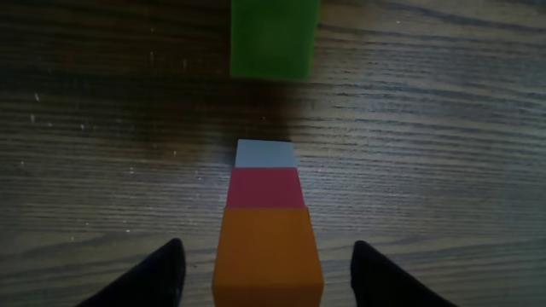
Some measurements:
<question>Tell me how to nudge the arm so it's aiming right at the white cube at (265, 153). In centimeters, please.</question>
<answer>Left: 0.3 cm; up: 2.2 cm.</answer>
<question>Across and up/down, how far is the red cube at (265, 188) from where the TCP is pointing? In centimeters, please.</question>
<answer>Left: 0.1 cm; up: 2.3 cm.</answer>
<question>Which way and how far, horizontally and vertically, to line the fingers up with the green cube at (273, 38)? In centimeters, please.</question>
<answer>Right: 0.0 cm; up: 6.9 cm.</answer>
